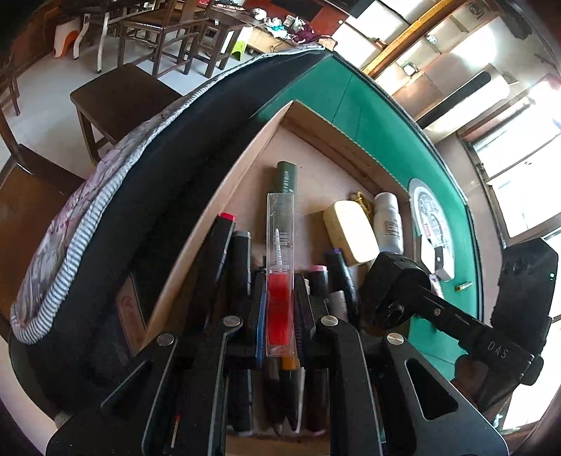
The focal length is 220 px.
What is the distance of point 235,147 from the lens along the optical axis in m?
0.179

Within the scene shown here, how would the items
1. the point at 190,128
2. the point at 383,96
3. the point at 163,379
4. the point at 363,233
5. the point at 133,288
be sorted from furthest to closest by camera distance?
the point at 383,96 → the point at 363,233 → the point at 190,128 → the point at 133,288 → the point at 163,379

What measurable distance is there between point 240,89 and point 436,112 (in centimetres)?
212.1

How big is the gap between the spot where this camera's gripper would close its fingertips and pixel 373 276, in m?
0.069

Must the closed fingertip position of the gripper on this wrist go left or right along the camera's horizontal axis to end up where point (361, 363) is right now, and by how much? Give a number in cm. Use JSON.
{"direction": "right", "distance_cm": 2.6}

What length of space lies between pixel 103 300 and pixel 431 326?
1.251ft

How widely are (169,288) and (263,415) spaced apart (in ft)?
0.355

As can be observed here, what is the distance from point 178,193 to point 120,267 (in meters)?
0.066

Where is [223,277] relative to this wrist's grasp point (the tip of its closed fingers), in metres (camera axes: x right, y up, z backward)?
(-0.035, 0.005, -0.003)

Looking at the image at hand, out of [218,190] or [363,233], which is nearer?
[218,190]

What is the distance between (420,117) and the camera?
1556 mm

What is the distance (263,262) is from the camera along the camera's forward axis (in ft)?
0.504

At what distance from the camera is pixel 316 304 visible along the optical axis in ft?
0.294

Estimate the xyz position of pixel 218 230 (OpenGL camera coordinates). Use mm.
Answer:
(-38, -1, -136)

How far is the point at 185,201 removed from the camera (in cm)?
14.2

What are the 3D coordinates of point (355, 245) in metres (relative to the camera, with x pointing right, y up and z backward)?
(0.065, -0.013, -0.176)

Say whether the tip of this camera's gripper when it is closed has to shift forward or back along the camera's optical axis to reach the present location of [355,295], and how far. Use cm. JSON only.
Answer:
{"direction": "forward", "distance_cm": 3.0}

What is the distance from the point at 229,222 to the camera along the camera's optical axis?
14.0cm

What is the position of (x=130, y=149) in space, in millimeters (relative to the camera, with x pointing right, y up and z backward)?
(-108, 58, -123)

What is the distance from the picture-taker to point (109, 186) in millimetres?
106

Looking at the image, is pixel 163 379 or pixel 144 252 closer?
pixel 163 379

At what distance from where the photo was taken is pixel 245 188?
0.170m

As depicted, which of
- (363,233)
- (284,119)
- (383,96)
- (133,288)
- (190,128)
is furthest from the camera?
(383,96)

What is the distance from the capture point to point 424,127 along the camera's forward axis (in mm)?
1540

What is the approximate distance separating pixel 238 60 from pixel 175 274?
200.7 cm

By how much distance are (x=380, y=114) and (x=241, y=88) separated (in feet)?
1.233

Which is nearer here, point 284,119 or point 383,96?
point 284,119
